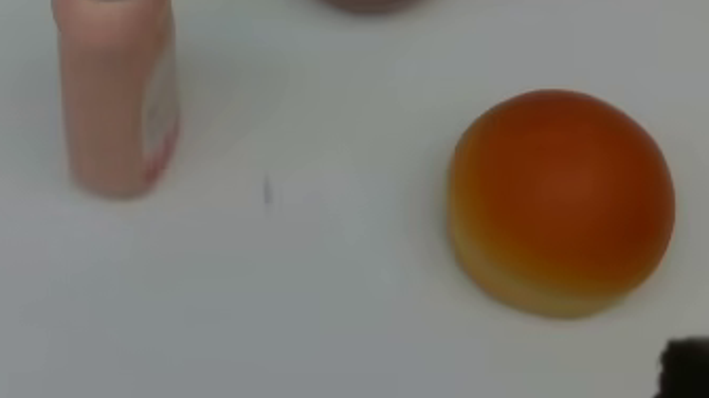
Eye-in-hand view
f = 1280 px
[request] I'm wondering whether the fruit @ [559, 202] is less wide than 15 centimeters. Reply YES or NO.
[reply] YES
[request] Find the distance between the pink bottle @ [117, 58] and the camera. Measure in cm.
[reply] 34.9 centimeters
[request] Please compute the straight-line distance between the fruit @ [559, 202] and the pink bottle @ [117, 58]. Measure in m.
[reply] 0.132 meters
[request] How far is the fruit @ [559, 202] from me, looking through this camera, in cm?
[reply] 36.6 centimeters
